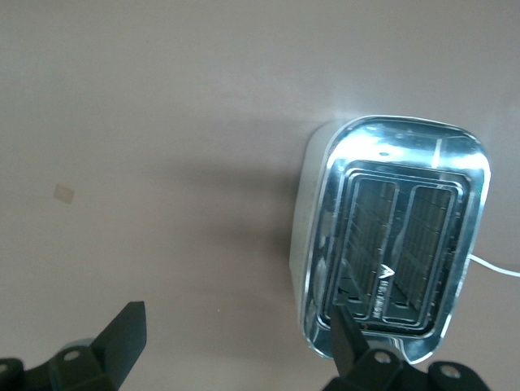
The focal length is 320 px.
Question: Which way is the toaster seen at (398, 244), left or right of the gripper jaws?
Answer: right

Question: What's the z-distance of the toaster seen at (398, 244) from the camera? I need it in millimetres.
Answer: 297

